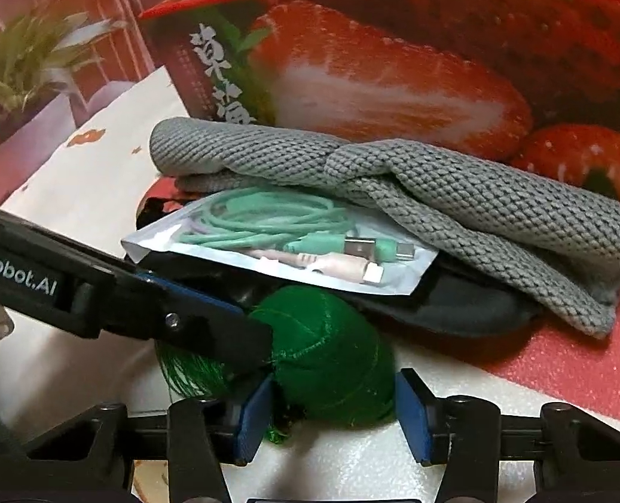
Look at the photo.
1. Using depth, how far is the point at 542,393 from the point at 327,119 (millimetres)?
174
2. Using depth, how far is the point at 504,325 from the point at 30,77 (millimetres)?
558
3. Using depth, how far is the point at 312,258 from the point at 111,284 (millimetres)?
91
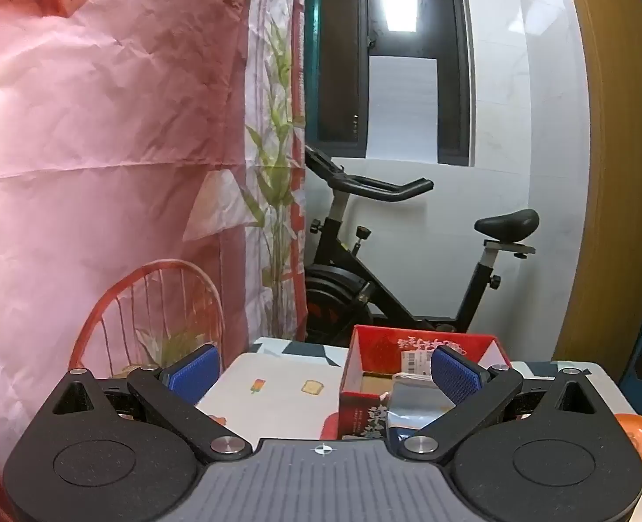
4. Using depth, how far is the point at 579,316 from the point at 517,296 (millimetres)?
583
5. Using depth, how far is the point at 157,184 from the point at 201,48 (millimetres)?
264
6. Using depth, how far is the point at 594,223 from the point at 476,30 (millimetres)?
1029
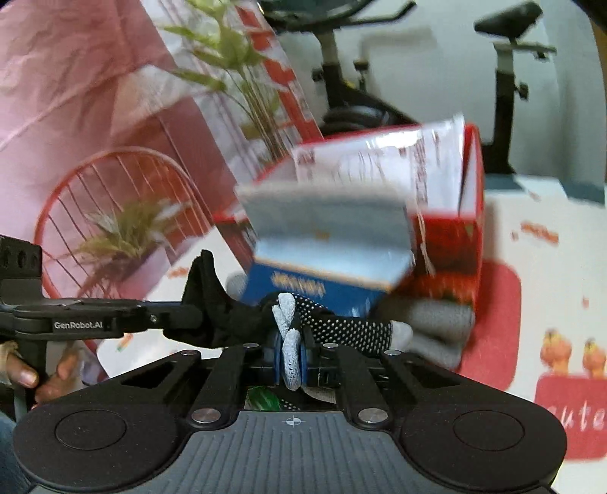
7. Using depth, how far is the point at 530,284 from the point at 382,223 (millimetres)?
204
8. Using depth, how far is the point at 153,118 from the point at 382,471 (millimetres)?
681
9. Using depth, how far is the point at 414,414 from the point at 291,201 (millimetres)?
218
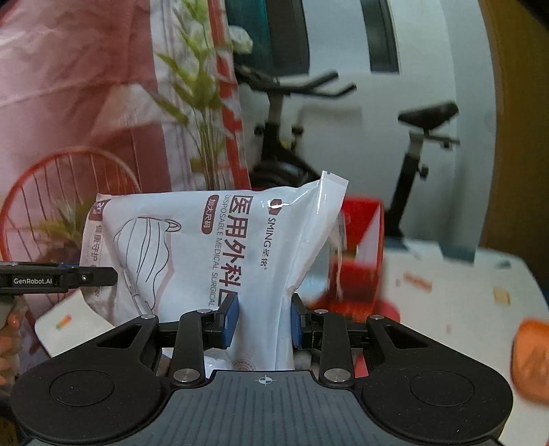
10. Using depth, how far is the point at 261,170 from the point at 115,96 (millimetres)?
730
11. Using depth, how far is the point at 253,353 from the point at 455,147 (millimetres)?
1287
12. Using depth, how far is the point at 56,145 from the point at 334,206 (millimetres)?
575
